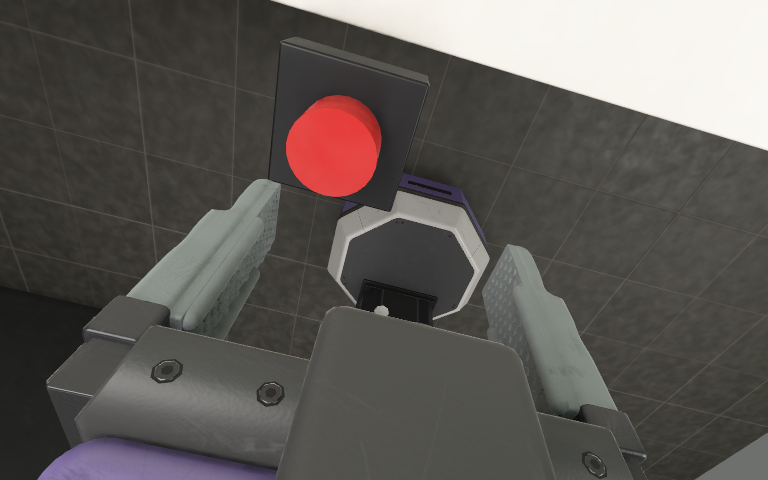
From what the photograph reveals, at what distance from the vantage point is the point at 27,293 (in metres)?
1.67

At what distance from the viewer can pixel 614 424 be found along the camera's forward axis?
0.290 ft

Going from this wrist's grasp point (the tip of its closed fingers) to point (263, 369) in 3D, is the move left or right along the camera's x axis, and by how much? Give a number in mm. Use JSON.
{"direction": "left", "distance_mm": 24}

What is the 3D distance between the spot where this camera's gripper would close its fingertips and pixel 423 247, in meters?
0.95

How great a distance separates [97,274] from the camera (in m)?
1.59

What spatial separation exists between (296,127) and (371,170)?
4.7 centimetres

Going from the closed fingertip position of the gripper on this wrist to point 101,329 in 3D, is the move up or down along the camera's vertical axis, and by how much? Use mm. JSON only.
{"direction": "down", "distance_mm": 18}

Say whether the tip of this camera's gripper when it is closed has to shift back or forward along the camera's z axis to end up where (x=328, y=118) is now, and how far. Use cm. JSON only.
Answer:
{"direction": "forward", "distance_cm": 4.0}

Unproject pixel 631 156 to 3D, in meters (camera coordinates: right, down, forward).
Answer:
(0.773, -0.261, 1.157)

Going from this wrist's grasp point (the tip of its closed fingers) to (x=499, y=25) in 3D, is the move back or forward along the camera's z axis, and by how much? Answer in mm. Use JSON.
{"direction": "forward", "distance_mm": 68}

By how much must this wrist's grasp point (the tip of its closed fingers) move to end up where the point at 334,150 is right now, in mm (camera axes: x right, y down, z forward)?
(-30, -51, 50)

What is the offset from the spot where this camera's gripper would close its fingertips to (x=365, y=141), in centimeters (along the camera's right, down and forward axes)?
(-1.2, -5.5, 4.6)

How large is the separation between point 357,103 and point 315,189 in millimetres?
56

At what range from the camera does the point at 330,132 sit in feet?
0.67

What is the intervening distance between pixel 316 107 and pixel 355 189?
0.05 meters

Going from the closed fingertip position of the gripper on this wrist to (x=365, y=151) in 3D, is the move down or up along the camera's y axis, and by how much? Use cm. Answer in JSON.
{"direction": "up", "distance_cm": 5.0}

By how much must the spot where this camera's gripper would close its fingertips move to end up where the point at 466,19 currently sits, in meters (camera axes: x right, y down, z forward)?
(0.048, -0.135, 0.068)

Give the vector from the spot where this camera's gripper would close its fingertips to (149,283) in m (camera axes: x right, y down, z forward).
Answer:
(-0.058, 0.010, -0.069)

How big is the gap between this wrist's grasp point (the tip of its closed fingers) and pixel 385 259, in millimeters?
975

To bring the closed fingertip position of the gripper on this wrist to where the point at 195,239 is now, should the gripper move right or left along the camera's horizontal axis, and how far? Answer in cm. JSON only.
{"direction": "left", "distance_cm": 5.6}
